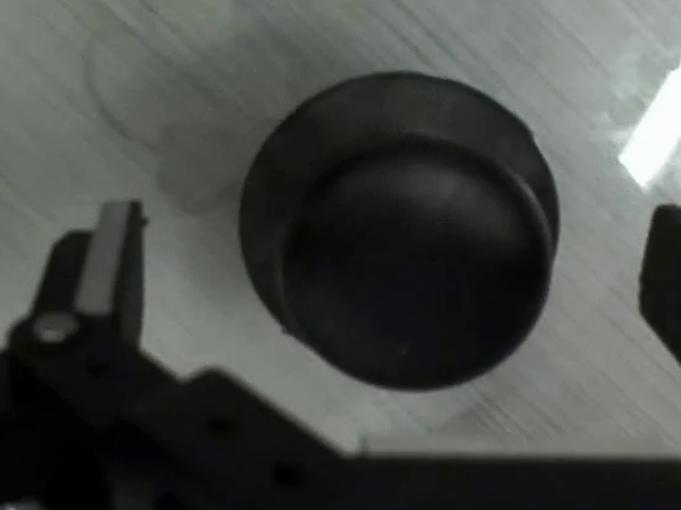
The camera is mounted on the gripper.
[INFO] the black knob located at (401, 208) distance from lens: 16 cm
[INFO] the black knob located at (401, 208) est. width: 6 cm
